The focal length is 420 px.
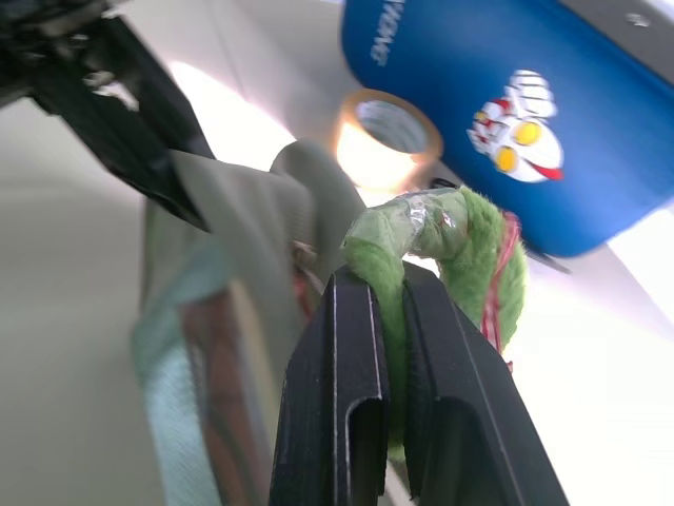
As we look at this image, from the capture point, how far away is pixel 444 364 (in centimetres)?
6.0

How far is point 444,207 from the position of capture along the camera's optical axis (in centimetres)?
10.3

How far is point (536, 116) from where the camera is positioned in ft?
1.154

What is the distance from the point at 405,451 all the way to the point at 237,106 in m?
0.356

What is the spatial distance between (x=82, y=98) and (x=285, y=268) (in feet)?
0.289

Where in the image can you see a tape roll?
[383, 136]

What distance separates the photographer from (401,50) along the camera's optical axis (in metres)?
0.402

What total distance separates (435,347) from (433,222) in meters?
0.043

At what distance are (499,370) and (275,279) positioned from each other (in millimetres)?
60

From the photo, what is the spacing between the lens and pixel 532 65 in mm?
334

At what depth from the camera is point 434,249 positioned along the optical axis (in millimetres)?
102

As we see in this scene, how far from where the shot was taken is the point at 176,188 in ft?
0.440

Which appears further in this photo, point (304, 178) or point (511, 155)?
point (511, 155)

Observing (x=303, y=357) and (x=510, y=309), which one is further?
(x=510, y=309)

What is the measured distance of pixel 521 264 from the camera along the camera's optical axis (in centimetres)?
10.9

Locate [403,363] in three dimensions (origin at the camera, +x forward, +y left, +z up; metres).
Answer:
(0.068, -0.012, -0.018)

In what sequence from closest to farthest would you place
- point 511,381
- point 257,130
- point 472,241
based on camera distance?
point 511,381, point 472,241, point 257,130

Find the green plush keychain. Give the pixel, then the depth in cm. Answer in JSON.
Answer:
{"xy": [462, 247], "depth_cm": 10.7}

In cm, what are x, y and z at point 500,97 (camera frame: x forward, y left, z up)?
(36.3, -14.7, 13.5)
